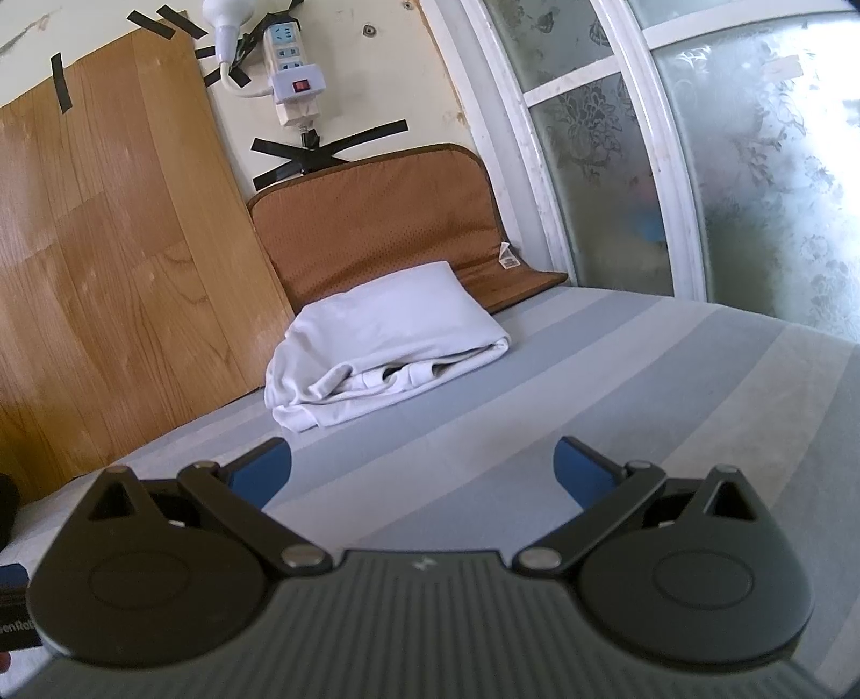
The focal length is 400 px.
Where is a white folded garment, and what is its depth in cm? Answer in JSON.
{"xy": [390, 339], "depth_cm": 31.6}
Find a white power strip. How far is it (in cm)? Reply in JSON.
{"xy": [293, 70], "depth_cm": 35.3}
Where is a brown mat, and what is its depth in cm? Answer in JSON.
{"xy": [377, 221], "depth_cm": 45.7}
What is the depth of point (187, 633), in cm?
3.7
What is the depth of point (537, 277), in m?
0.495
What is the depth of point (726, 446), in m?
0.162
